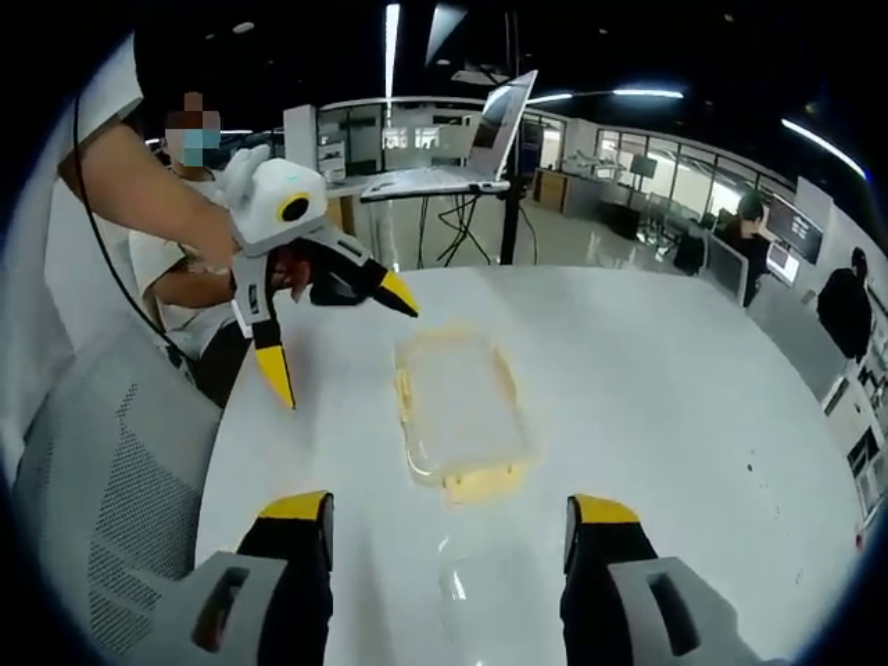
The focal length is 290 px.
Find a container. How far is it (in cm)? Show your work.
Position in the image: (451, 411)
Edges: (402, 428), (516, 397)
Apparent size = sqrt((516 - 402)**2 + (428 - 397)**2) = 118 px
True size ~ 11.3 cm
Depth = focal length * true size / apparent size = 290 * 11.3 / 118 = 27.8 cm
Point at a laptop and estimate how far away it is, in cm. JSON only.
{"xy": [497, 136], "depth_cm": 45.2}
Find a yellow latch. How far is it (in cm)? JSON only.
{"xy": [479, 483], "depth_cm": 21.3}
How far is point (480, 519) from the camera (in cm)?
19.1
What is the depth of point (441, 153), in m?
4.347
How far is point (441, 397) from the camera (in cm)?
28.0
